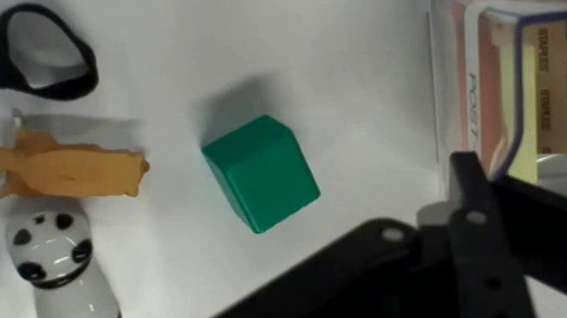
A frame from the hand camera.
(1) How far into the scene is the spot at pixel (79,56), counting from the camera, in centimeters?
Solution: about 21.2 cm
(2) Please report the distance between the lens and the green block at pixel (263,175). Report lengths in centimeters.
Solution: about 22.3 cm
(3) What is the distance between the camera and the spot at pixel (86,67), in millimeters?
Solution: about 212 mm
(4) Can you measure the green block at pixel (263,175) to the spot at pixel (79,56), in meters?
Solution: about 0.074 m
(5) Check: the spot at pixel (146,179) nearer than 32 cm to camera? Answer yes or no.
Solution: yes
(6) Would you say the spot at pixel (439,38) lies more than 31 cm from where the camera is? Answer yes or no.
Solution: no
